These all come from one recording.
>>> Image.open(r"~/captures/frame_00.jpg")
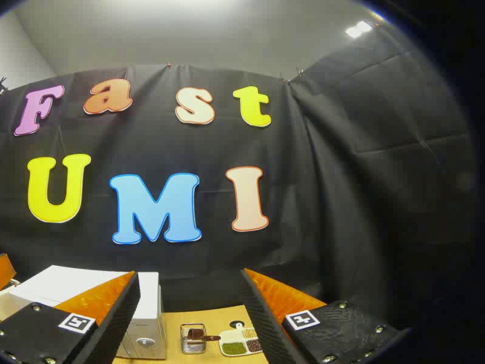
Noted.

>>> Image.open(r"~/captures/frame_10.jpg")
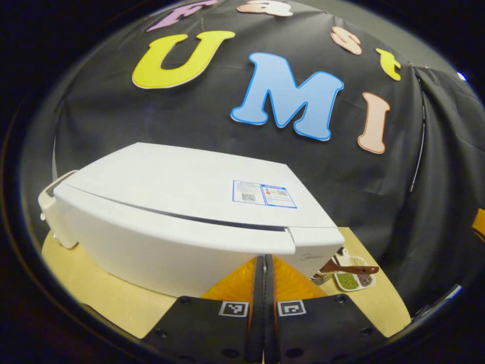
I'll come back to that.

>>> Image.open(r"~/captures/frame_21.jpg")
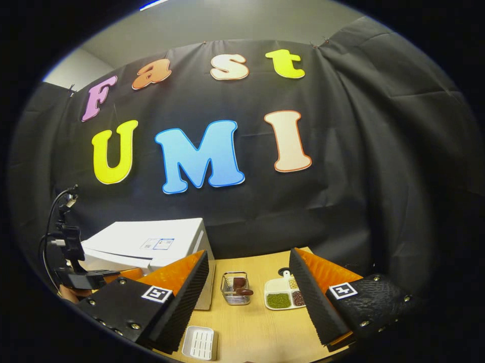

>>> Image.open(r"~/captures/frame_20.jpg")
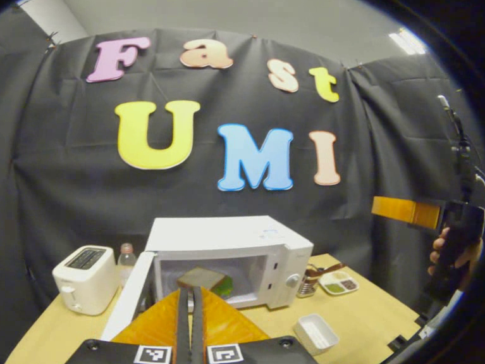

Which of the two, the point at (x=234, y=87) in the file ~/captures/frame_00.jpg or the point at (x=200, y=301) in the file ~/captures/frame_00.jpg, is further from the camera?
The point at (x=234, y=87) in the file ~/captures/frame_00.jpg is deeper.

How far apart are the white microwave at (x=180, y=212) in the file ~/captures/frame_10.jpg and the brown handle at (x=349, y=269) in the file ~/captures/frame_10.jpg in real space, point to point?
Around 13.1 inches, point to point.

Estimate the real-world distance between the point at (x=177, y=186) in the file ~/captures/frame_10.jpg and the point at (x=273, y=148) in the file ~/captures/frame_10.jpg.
About 15.1 inches.

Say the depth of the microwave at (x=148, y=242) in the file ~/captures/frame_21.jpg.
Roughly 14.1 inches.

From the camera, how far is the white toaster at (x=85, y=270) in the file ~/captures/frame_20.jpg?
Approximately 13.9 inches.

